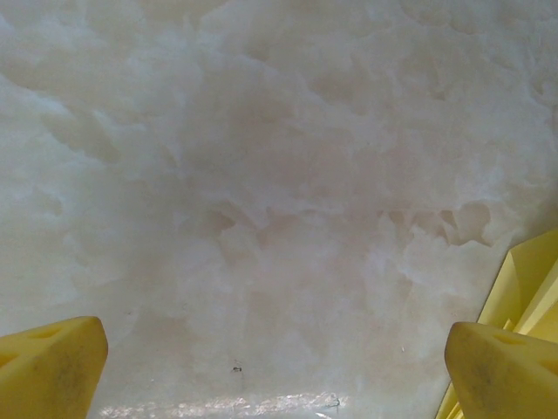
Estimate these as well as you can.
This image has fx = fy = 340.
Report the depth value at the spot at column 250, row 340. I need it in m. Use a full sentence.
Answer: From where the picture was taken, the spot at column 250, row 340 is about 0.159 metres away.
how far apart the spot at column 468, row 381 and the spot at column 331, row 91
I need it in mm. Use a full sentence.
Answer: The real-world distance between the spot at column 468, row 381 and the spot at column 331, row 91 is approximately 138 millimetres.
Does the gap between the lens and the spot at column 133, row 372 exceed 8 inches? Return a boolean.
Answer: false
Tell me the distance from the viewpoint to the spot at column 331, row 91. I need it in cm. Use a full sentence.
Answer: Along the camera's viewing axis, the spot at column 331, row 91 is 17.4 centimetres out.
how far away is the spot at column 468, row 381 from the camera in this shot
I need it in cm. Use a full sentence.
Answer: Seen from the camera, the spot at column 468, row 381 lies at a depth of 8.4 centimetres.
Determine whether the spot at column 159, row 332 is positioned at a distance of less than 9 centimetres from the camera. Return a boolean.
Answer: false
